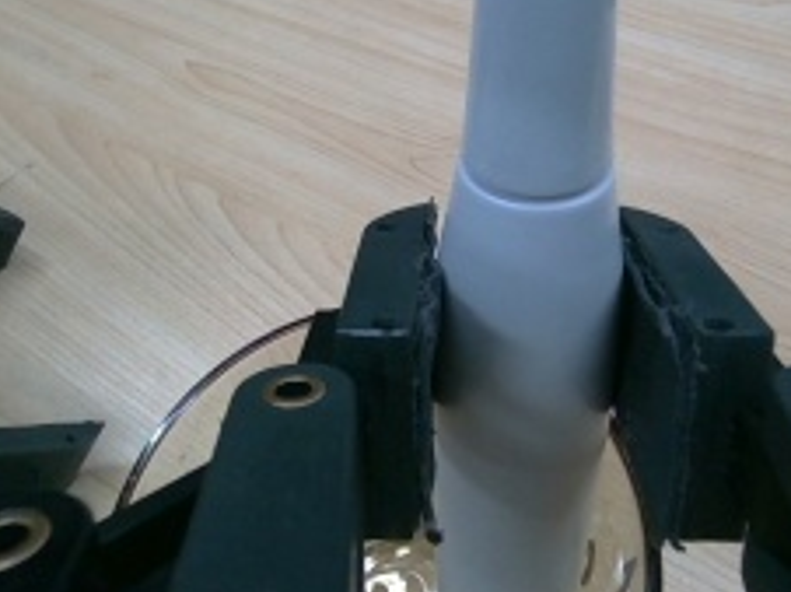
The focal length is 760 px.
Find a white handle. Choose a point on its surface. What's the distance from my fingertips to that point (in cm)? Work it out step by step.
Where the fingertips would meet: at (517, 264), depth ~ 11.2 cm
White handle: at (530, 236), depth ~ 8.3 cm
Ahead = object depth - fingertip depth = 8.3 - 11.2 = -2.9 cm
Right of the fingertips ~ -0.1 cm
Down from the fingertips ~ -0.5 cm
Total distance = sqrt(ahead**2 + right**2 + down**2) = sqrt((-2.9)**2 + (-0.1)**2 + (-0.5)**2) = 2.9 cm
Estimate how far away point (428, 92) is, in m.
0.321
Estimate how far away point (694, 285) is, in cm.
8.2
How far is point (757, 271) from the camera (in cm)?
25.2
